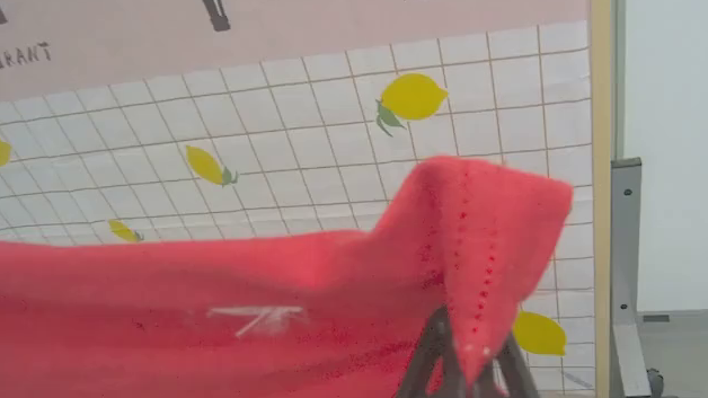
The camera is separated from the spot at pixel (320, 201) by 716 millimetres.
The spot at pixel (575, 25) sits 518 millimetres from the camera.
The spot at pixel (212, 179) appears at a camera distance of 749 millimetres.
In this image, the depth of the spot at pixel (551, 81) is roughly 550 millimetres.
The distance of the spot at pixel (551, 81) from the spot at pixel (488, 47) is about 71 millimetres.
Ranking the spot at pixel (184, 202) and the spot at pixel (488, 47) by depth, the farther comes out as the spot at pixel (184, 202).
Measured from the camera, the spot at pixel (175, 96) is 698 millimetres away.
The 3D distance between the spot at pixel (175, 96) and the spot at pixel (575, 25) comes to 449 millimetres.
